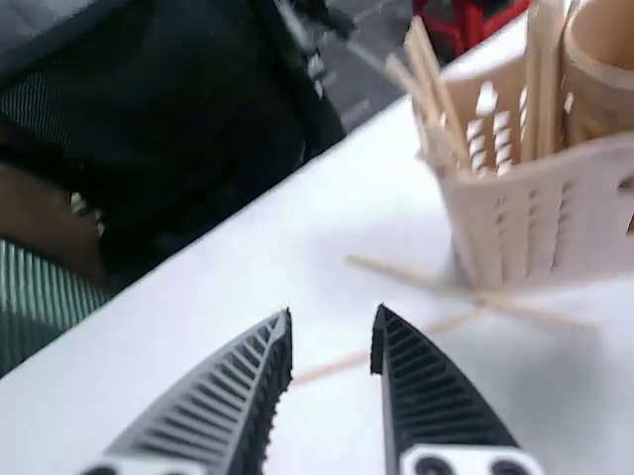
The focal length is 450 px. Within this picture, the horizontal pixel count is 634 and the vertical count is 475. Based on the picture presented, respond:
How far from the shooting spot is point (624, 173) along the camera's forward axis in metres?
0.207

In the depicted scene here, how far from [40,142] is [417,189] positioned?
54.5 cm

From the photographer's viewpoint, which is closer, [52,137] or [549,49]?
[549,49]

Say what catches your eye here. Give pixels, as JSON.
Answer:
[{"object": "nested paper cups", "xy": [604, 59]}]

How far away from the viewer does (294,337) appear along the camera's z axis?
377mm

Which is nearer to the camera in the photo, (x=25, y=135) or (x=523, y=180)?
(x=523, y=180)

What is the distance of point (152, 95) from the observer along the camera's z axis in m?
0.616

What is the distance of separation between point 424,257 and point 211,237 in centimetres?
22.7

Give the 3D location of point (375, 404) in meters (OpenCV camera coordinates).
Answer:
(0.043, 0.121, 0.327)

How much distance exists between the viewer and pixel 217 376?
0.326ft

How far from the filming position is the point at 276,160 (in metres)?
0.836

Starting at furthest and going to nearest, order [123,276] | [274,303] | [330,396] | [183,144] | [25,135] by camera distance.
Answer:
1. [123,276]
2. [183,144]
3. [25,135]
4. [274,303]
5. [330,396]

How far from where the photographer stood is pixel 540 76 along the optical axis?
21.5cm

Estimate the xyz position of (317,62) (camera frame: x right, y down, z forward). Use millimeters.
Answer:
(1, -300, 765)

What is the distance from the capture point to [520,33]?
0.453 meters

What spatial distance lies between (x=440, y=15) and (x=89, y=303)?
1.396 metres

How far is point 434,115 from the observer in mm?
236

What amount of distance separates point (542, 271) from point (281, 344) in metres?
0.240
